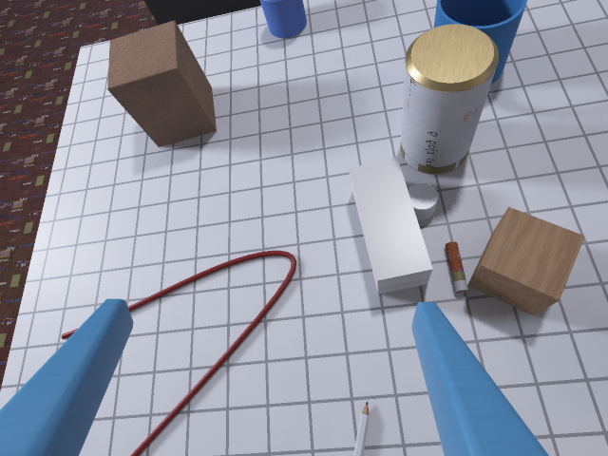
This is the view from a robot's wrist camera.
[INFO] the point at (577, 117) distance from lens: 385 millimeters
[INFO] measured distance the box @ (161, 85) to the block @ (389, 226): 261 millimeters
[INFO] the point at (577, 117) / the point at (598, 313) distance: 193 millimeters
[INFO] nearest to cam (the block @ (389, 226)|the box @ (161, 85)): the block
[INFO] the cylinder @ (423, 199) distance to camera: 357 millimeters
